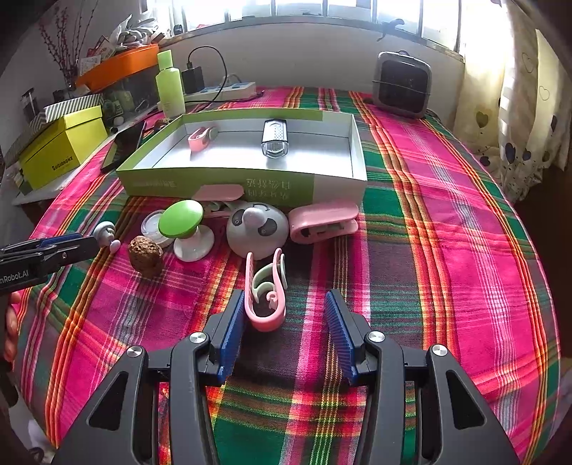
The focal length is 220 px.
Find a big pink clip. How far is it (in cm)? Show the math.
Pixel: (324, 221)
Endpoints: (289, 229), (358, 213)
Size in the image = sqrt((358 - 289)^2 + (229 - 213)^2) = 71 px
True size ≈ 4.6 cm
Depth = focal length * true size / size in the image = 220 * 4.6 / 71 = 14.3 cm
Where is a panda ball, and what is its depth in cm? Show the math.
Pixel: (257, 229)
Endpoints: (253, 253), (262, 203)
Size in the image = sqrt((262 - 253)^2 + (253 - 203)^2) = 51 px
True size ≈ 3.4 cm
Depth = focal length * true size / size in the image = 220 * 3.4 / 51 = 14.7 cm
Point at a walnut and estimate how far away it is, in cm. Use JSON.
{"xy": [144, 255], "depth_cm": 12.2}
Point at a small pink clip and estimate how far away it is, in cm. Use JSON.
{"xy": [200, 137], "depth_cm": 23.5}
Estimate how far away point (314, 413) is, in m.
0.09
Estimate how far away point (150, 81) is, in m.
0.45
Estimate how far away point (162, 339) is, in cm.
11.1
